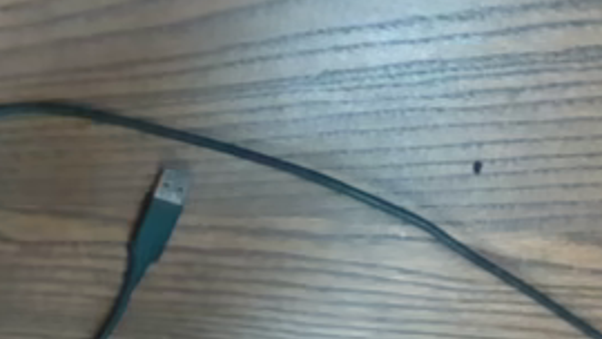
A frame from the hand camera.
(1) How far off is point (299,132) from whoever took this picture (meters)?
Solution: 0.30 meters
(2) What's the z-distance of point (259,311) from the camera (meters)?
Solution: 0.30 meters
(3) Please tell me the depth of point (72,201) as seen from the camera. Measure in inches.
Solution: 12 inches
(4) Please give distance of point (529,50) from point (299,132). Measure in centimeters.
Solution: 10 centimeters
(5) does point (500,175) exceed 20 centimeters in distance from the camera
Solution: Yes
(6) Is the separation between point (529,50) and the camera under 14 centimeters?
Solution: No
